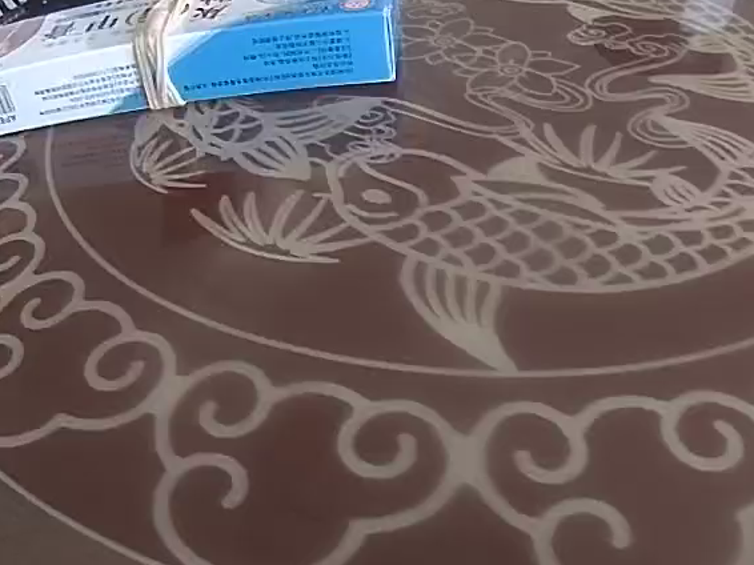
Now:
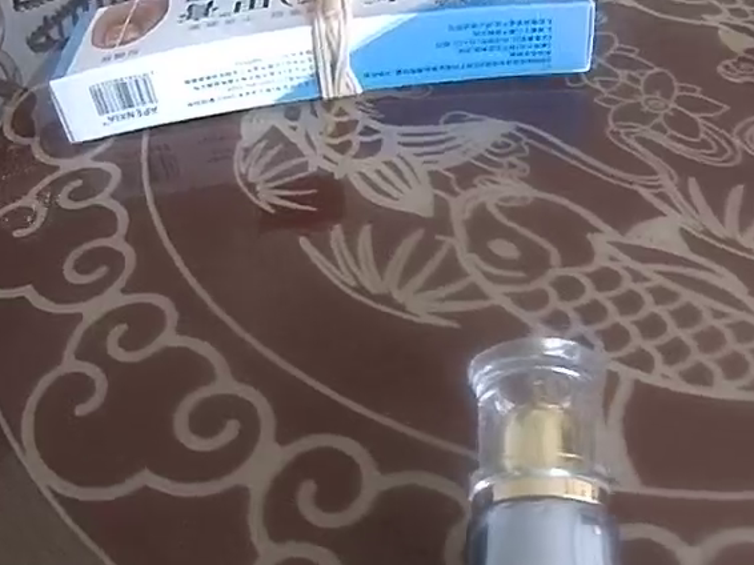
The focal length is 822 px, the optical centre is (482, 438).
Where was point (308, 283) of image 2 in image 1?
[201, 244]
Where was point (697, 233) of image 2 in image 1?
[554, 166]
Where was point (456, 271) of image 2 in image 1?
[333, 219]
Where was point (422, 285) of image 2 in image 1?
[304, 233]
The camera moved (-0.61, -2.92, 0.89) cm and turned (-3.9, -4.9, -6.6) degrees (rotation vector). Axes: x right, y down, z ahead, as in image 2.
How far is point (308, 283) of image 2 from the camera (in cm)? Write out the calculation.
In image 1: (201, 244)
Lens distortion: too large to triangulate
Estimated depth ≈ 16.3 cm
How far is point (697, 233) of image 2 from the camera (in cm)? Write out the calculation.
In image 1: (554, 166)
Lens distortion: too large to triangulate
Estimated depth ≈ 17.2 cm
